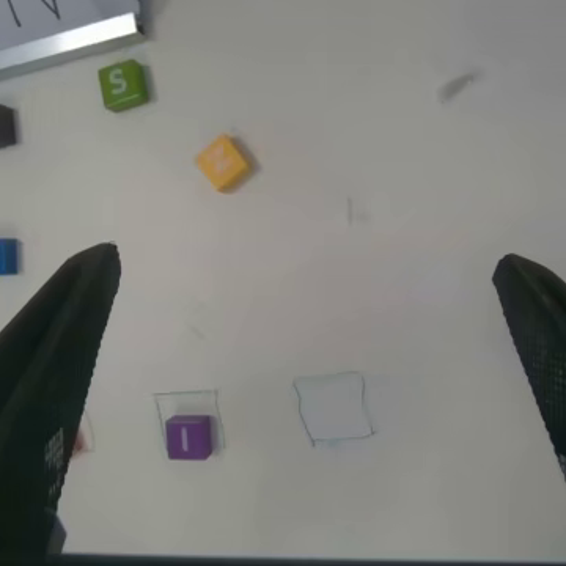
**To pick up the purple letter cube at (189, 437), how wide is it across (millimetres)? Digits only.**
33

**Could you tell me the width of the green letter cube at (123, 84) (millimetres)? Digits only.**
34

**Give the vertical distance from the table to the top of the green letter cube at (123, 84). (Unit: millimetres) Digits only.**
18

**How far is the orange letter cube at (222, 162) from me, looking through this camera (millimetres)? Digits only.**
357

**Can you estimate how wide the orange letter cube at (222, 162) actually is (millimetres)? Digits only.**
27

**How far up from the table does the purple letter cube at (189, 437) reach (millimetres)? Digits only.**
17

